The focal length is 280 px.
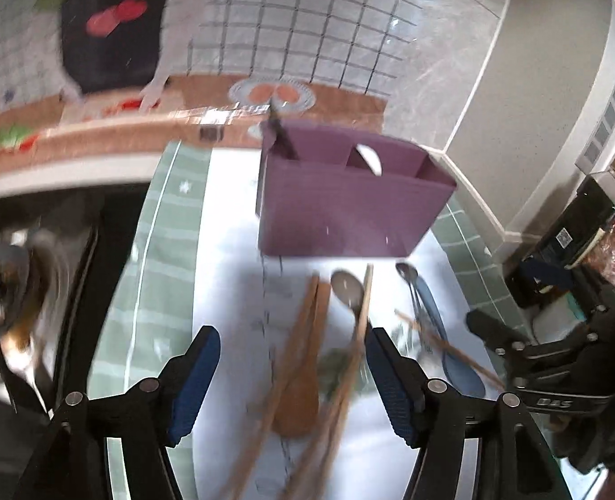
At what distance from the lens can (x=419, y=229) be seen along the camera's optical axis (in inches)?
10.75

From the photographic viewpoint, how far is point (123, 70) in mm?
240

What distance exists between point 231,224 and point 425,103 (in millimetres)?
347

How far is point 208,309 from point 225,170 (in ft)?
0.639

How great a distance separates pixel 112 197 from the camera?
26.4cm

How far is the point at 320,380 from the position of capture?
20.0cm

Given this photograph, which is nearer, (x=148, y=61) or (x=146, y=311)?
(x=146, y=311)

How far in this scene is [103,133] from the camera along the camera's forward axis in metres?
0.290

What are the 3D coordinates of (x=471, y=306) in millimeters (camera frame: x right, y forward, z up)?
(201, 288, -67)

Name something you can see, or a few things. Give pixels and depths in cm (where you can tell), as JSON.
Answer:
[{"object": "purple divided utensil holder", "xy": [344, 205], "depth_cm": 22.7}, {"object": "pot", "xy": [0, 303]}, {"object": "wooden spoon", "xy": [301, 384], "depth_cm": 19.1}]

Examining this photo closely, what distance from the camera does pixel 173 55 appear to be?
0.821 feet

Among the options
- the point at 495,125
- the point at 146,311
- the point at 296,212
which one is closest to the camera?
the point at 146,311

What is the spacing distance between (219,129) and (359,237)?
0.241m

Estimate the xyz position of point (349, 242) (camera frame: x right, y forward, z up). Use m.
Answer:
(0.041, 0.266, 0.007)

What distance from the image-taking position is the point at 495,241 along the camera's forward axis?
32.7 cm

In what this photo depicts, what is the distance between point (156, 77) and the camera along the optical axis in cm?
26.5

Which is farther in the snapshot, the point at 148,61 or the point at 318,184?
the point at 148,61

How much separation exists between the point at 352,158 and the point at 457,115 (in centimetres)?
27.7
